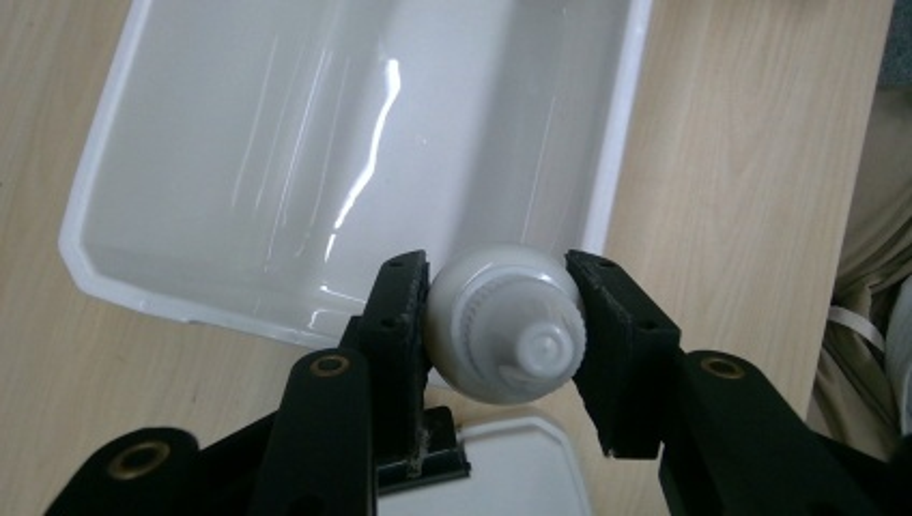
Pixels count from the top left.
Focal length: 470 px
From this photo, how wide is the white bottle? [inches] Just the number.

1.1

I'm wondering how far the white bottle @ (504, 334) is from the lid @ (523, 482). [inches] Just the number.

7.5

